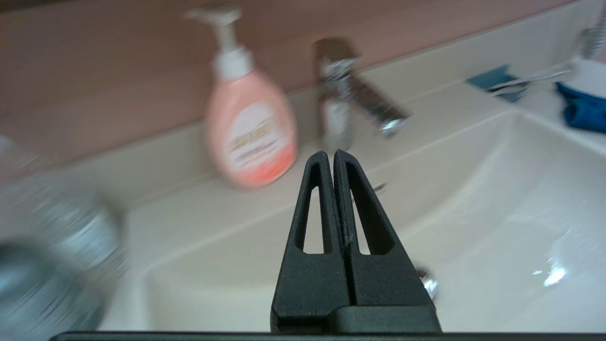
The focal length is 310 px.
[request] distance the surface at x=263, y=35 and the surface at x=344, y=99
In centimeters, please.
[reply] 13.5 centimetres
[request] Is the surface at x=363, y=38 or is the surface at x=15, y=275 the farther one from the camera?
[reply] The surface at x=363, y=38
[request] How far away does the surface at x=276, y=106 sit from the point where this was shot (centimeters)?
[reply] 36.7 centimetres
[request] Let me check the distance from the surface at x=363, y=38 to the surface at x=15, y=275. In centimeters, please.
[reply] 49.5 centimetres
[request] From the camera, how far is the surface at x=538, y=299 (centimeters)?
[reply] 37.9 centimetres
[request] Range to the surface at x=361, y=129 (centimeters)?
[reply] 51.0 centimetres
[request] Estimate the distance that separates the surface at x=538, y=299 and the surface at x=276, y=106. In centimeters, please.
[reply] 39.7 centimetres
